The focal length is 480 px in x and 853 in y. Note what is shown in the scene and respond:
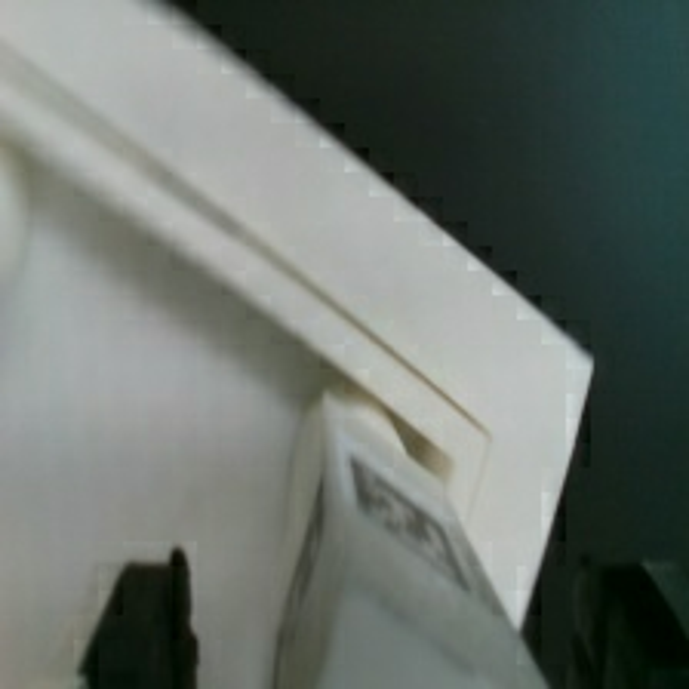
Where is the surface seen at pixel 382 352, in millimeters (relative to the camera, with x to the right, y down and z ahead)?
(8, 2, 119)

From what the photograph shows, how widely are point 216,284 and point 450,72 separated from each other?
0.078 meters

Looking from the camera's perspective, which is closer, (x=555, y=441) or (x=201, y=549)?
(x=555, y=441)

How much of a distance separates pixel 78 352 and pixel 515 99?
0.135 metres

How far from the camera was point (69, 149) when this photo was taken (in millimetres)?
112

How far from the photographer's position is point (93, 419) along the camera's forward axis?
0.142m

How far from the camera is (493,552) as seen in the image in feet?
0.409

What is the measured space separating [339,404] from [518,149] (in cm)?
7.3

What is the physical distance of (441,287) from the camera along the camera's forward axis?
4.67 inches

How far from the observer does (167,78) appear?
112 millimetres

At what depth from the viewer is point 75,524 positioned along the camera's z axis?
143mm

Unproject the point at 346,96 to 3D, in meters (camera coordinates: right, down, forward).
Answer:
(-0.001, -0.040, 0.143)

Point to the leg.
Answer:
(386, 549)

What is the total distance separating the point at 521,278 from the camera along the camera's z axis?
5.93 inches

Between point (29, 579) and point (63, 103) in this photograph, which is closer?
point (63, 103)

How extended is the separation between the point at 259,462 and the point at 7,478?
7.2 centimetres

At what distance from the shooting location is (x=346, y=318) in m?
0.118
